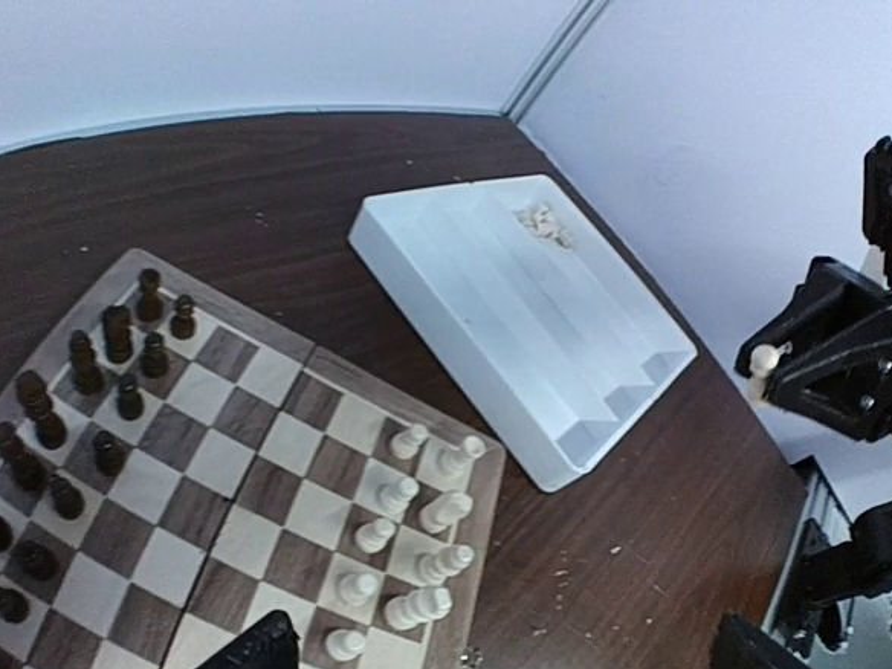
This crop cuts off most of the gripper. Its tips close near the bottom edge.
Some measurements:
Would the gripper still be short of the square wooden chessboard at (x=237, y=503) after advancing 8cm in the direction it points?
yes

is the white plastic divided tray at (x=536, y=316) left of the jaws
no

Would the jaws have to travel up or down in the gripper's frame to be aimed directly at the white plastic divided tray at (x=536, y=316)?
down

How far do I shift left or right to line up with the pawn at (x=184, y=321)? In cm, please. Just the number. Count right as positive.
-18

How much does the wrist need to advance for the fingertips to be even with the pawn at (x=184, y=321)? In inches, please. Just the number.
7

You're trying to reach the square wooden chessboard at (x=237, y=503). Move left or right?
left

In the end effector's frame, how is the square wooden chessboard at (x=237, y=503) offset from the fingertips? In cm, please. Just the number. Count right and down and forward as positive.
(-14, 6, 12)

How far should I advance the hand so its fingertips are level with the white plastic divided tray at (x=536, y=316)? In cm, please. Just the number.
39

